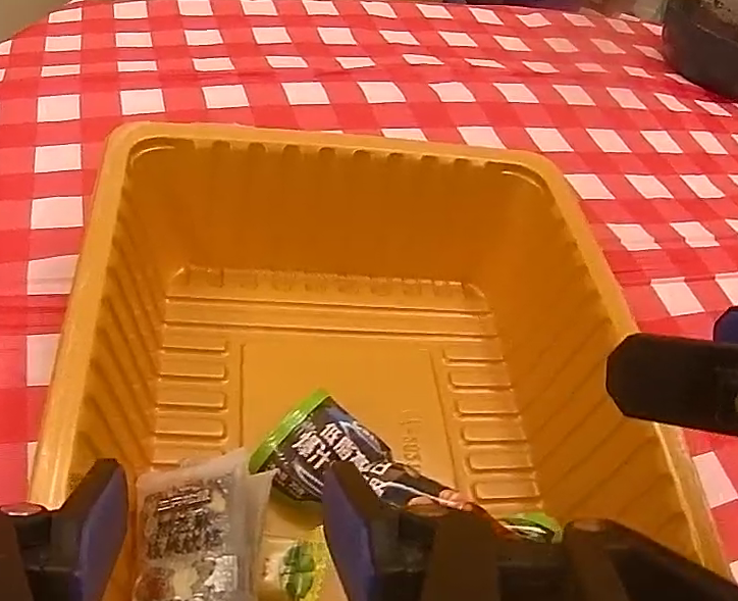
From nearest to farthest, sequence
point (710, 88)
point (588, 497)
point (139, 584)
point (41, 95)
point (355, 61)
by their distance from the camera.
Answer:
1. point (139, 584)
2. point (588, 497)
3. point (41, 95)
4. point (355, 61)
5. point (710, 88)

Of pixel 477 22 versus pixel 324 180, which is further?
pixel 477 22

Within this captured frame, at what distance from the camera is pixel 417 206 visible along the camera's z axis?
0.366 metres

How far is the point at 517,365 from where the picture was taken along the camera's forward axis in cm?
34.7

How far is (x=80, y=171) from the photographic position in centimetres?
40.7

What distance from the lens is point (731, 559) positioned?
29.5 cm

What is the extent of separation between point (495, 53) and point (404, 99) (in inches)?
6.04

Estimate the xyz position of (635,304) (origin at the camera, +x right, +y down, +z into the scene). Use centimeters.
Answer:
(15.0, 0.3, 40.7)

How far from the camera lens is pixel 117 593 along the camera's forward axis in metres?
0.218

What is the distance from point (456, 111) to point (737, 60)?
12.73 inches

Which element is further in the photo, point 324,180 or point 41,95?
point 41,95

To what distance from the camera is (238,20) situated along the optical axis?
59.2 centimetres

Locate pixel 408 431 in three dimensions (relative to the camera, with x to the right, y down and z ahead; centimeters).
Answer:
(1.7, 5.4, 31.7)

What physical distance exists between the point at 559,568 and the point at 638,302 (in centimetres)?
33.8

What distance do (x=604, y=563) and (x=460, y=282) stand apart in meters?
0.304

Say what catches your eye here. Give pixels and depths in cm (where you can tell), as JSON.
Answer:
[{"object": "dark glass jar", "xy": [733, 19]}, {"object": "orange plastic tray", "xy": [340, 178], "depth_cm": 35.1}, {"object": "long green-topped packet", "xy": [330, 453]}, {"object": "grey snack packet", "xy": [193, 570], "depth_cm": 22.4}]

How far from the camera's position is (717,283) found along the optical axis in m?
0.437

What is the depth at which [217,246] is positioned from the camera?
35.8 cm
